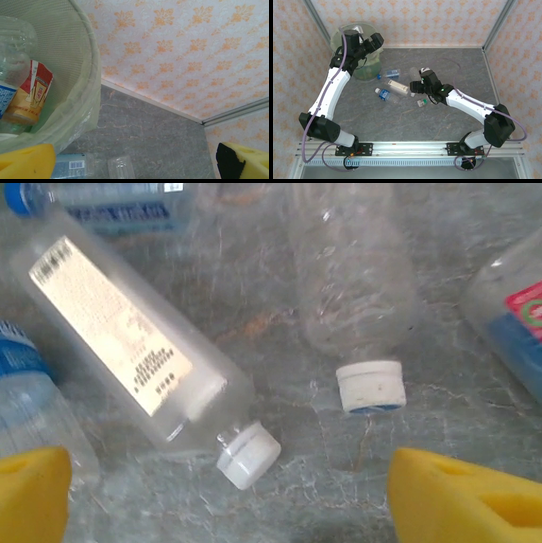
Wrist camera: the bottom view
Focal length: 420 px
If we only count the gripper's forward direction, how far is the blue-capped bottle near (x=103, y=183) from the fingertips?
About 21.1 cm, forward only.

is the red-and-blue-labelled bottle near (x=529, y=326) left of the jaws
No.

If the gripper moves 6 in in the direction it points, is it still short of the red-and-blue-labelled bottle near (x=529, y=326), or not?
No.

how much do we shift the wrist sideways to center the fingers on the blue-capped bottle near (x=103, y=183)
For the blue-capped bottle near (x=103, y=183): 8.2 cm left.

